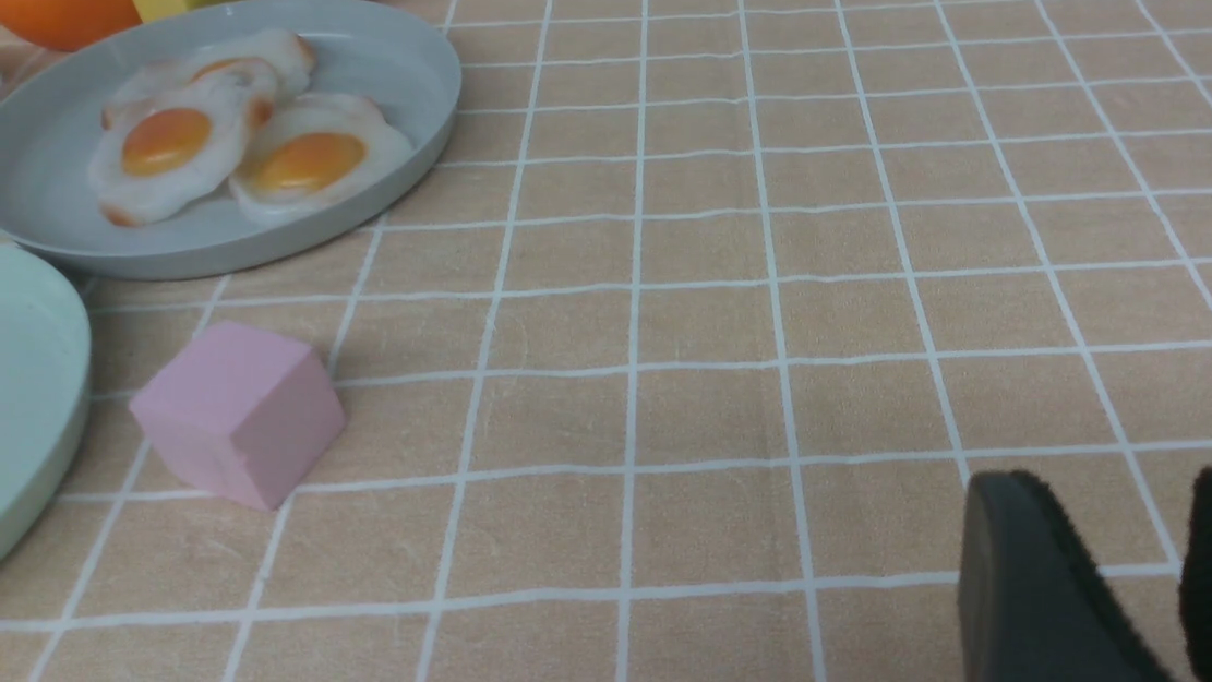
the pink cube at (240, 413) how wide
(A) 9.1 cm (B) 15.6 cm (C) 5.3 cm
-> (C) 5.3 cm
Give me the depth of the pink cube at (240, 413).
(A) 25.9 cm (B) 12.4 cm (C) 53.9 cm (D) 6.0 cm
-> (A) 25.9 cm
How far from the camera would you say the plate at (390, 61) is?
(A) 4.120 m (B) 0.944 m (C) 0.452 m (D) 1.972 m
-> (C) 0.452 m
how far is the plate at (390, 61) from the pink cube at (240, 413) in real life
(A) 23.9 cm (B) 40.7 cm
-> (A) 23.9 cm
